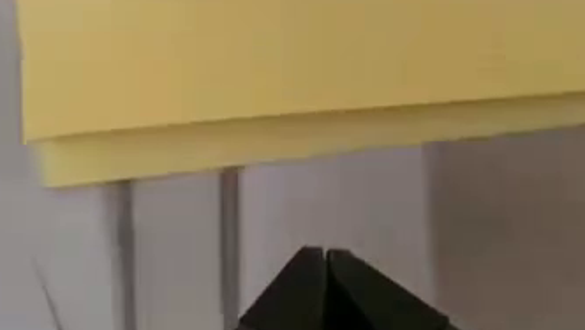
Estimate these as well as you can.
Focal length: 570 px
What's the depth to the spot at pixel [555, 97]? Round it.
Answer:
About 11 centimeters.
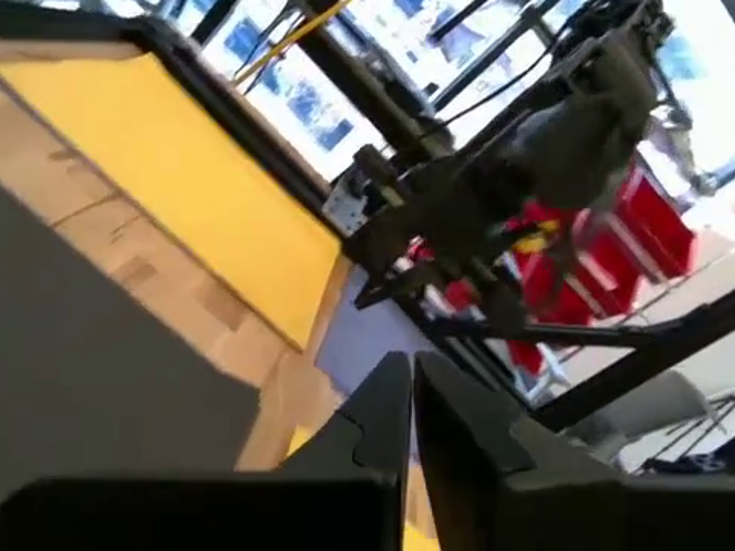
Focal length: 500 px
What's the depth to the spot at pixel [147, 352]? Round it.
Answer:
About 29 centimeters.
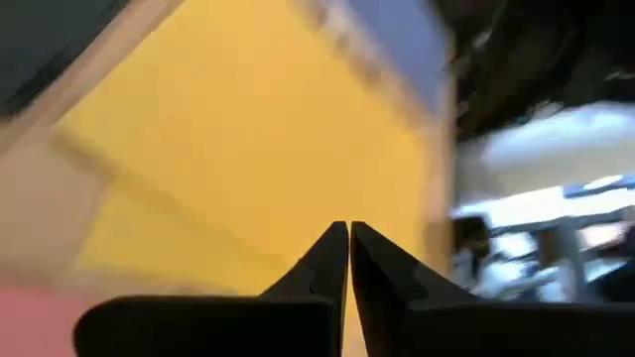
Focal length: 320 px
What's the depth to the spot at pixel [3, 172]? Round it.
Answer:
About 14 centimeters.
